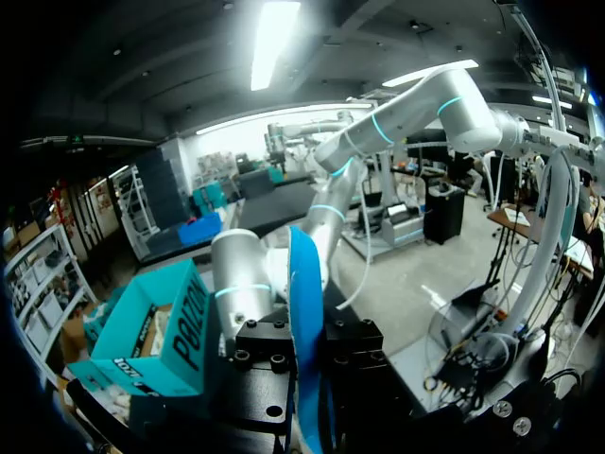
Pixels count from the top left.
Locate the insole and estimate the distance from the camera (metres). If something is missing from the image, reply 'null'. [304, 322], 0.1 m
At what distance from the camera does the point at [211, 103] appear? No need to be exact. about 4.6 m
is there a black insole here no
